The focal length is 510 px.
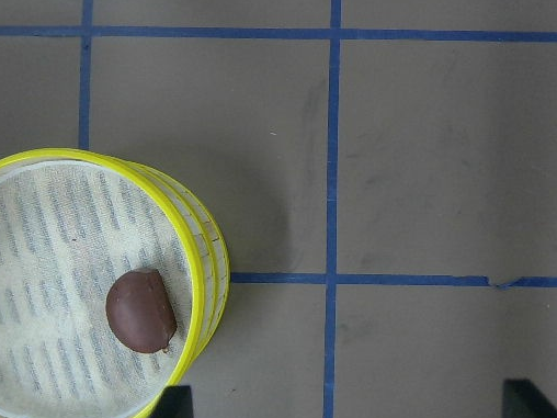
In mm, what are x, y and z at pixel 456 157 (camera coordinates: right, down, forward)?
(172, -50, 481)

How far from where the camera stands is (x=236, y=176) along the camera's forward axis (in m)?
0.494

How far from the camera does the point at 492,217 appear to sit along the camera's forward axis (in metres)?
0.479

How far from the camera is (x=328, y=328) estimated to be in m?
0.491

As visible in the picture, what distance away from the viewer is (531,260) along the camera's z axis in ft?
1.567

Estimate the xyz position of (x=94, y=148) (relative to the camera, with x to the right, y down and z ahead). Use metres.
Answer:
(-0.178, -0.059, 0.503)

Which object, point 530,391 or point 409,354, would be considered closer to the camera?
point 530,391

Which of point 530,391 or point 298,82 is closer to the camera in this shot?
point 530,391

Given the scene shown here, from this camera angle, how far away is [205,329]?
407mm

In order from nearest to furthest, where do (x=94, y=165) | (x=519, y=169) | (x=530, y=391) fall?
(x=530, y=391), (x=94, y=165), (x=519, y=169)

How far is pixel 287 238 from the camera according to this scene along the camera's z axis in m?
0.492

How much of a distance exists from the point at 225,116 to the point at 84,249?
177mm

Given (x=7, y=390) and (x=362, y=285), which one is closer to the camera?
(x=7, y=390)

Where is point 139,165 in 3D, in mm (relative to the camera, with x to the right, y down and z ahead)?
(-124, -39, 464)

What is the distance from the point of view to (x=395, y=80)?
483 mm

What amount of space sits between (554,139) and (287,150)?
0.849 feet

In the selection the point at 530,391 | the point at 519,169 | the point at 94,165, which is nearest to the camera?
the point at 530,391

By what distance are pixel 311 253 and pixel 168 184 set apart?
0.152m

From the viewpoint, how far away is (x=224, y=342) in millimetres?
498

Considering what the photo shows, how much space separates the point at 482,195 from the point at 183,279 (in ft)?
0.951

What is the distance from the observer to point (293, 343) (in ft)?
1.619

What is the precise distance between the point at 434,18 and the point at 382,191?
0.577 feet

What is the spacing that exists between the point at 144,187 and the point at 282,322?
200 mm
